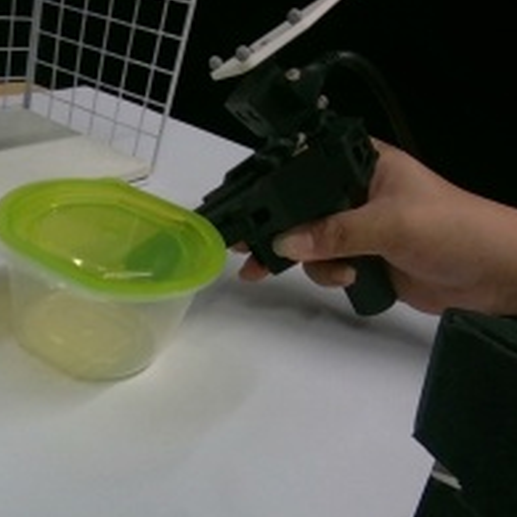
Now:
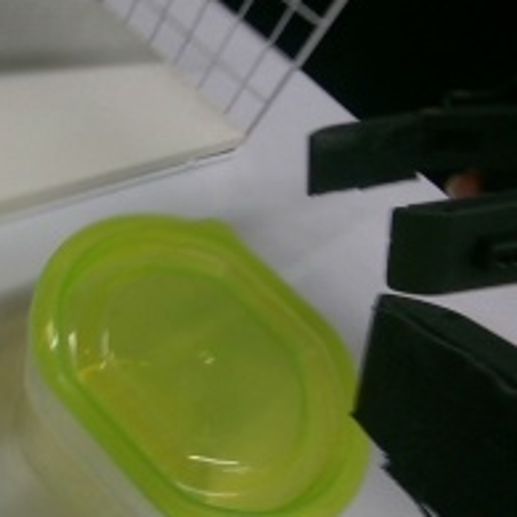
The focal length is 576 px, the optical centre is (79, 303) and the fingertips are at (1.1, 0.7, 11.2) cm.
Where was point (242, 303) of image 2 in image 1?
[133, 213]
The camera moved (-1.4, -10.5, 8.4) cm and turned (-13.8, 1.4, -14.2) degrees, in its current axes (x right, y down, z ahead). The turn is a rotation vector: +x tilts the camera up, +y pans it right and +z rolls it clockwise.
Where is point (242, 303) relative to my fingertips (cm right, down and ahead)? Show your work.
Match in image 1: (133, 213)
Lens distortion: small
Corrected for the turn = (133, 213) rotated by (13.8, -1.4, 14.2) degrees = (162, 80)
Parallax in y = 80 - 303 = -223 px
Pixels from centre = 80 - 303 = -223 px
Depth = (focal length · move down - pixels from centre · move ahead) / parallax = (576 · (-10.5) - (-223) · 8.4) / (-223) = (-6048 - (-1873.2)) / (-223) = -4174.8 / (-223) = 18.7 cm
Right of the camera = (x - centre x) · depth / focal length = (242 - 79) · 18.7 / 576 = 5.3 cm
Down from the camera = (y - centre y) · depth / focal length = (303 - 303) · 18.7 / 576 = 0.0 cm
Offset = (right, down, depth) - fingertips = (5.3, 0.0, 18.7) - (1.1, 0.7, 11.2) = (4.2, -0.7, 7.5) cm
Between the fingers? no
